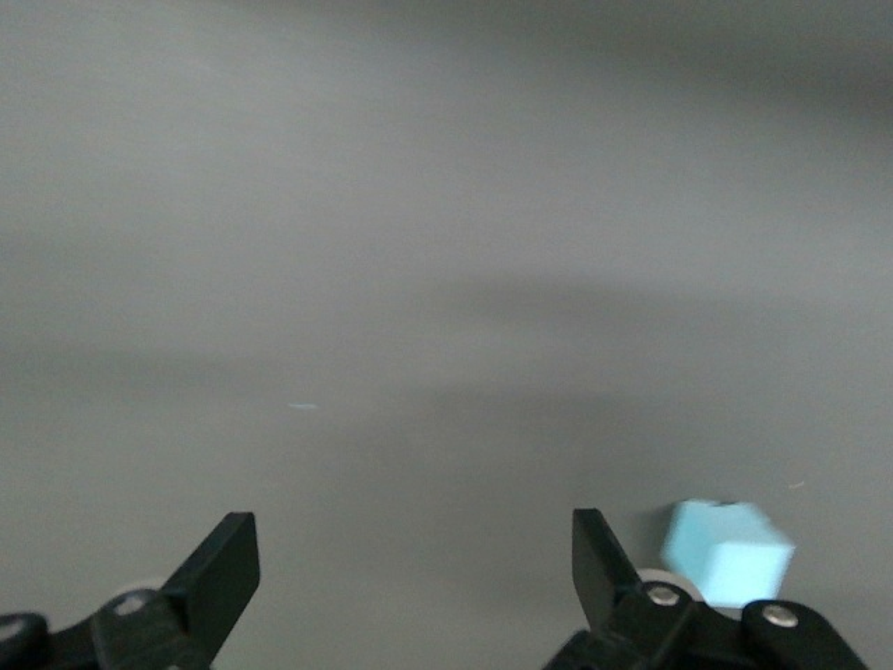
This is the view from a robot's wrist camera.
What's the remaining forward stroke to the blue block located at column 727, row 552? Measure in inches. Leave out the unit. 9.7
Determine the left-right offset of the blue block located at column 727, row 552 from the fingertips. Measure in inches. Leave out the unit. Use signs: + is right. 8.9
